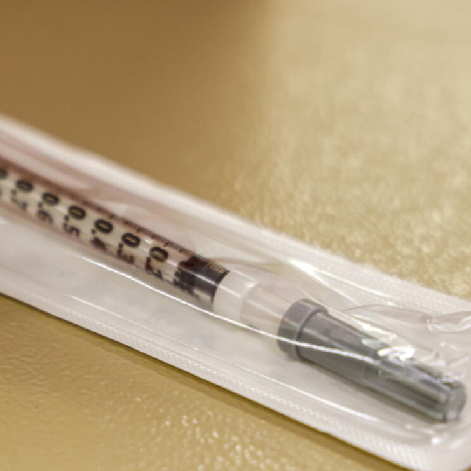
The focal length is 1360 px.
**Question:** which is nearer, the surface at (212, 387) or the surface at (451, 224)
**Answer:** The surface at (212, 387)

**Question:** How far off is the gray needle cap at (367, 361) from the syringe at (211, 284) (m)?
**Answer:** Roughly 0.031 m

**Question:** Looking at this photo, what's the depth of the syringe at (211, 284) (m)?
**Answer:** Roughly 0.233 m

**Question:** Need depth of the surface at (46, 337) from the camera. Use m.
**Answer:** Roughly 0.233 m

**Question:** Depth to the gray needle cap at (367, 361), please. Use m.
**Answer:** Roughly 0.218 m

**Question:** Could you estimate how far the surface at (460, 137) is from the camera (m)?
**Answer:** Roughly 0.296 m

